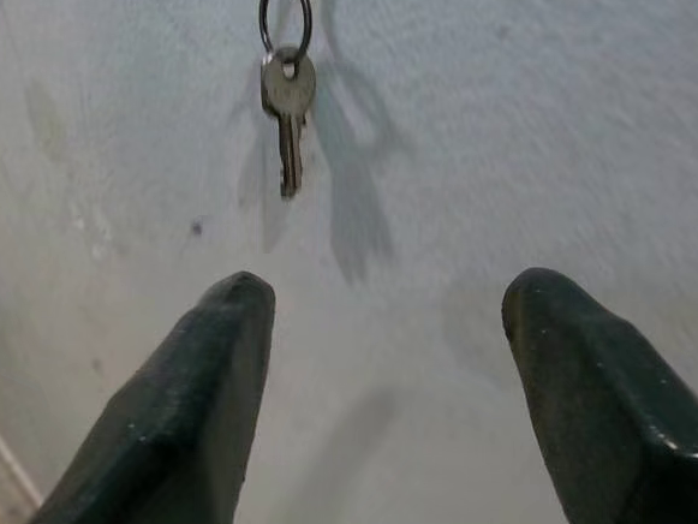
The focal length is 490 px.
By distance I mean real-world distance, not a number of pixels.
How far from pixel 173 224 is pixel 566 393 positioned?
0.210m

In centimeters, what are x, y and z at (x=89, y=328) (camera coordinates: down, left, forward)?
(5.1, 19.8, 36.7)

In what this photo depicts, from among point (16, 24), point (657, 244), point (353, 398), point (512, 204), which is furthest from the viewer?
point (16, 24)

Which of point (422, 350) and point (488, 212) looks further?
point (422, 350)

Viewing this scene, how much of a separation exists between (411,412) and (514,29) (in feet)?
0.425

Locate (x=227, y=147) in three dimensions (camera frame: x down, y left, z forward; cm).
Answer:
(-4.6, 4.9, 19.5)

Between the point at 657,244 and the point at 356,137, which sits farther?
the point at 356,137

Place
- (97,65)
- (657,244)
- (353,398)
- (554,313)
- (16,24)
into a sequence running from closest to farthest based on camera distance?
(554,313) < (657,244) < (353,398) < (97,65) < (16,24)

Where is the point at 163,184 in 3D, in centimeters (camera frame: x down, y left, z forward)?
(-3.8, 9.0, 23.5)

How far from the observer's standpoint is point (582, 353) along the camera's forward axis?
0.235ft

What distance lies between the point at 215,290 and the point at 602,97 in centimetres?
9.6

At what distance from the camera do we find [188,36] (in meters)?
0.191

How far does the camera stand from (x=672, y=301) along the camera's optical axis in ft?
0.359

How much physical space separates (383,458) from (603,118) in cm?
14.9

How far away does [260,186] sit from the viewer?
190 mm

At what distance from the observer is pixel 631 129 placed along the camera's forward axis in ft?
0.356

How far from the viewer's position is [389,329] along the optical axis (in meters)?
0.174

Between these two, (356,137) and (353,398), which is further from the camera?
(353,398)

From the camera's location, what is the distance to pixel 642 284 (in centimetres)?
11.3

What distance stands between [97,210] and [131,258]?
4.1 centimetres

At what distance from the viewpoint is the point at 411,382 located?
0.573ft

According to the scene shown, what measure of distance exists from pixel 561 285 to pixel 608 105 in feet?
0.149

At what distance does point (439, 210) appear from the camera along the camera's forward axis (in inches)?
5.72
